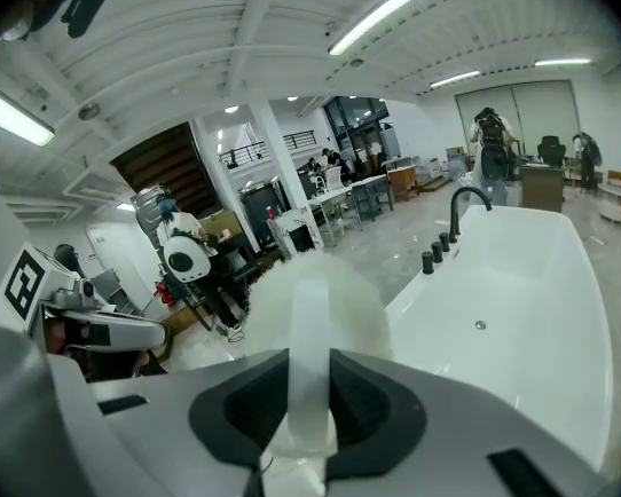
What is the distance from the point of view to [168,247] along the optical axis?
3.872 feet

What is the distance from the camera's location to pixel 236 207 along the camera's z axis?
2.47 metres

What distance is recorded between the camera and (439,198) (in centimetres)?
316.4

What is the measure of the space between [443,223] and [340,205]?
6.130 feet

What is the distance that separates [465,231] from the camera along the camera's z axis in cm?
79.1

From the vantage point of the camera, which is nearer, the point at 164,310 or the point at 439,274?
the point at 439,274

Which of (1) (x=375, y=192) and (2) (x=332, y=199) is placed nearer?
(2) (x=332, y=199)

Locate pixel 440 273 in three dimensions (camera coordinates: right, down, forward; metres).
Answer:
(0.528, 0.089, 0.603)

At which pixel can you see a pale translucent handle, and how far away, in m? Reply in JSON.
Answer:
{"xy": [309, 348], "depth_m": 0.089}

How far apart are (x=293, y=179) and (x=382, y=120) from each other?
217.13 inches

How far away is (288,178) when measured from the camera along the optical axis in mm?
2554

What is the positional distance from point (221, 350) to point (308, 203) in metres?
2.38

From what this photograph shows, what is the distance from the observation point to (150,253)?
318.8 centimetres

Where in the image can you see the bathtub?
[535, 315]

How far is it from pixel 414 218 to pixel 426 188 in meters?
2.00

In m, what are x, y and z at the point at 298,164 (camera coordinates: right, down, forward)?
(-0.542, -3.871, 7.633)

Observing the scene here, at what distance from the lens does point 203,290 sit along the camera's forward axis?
4.943 feet

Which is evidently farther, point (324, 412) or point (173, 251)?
point (173, 251)

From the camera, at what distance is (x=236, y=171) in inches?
261.52
